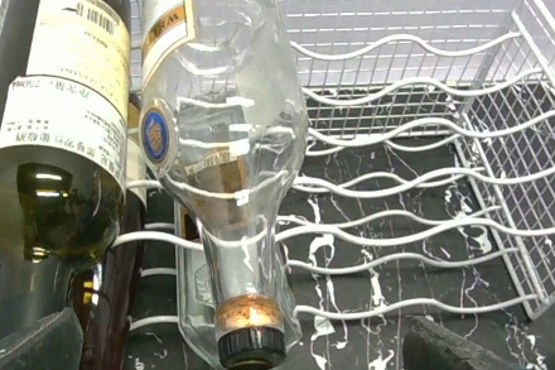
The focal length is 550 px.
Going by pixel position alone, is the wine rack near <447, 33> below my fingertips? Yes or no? No.
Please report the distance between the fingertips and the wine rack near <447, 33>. Straight-line range from the fingertips to the wine rack: 14.7 in.
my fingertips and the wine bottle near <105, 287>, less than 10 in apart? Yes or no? yes
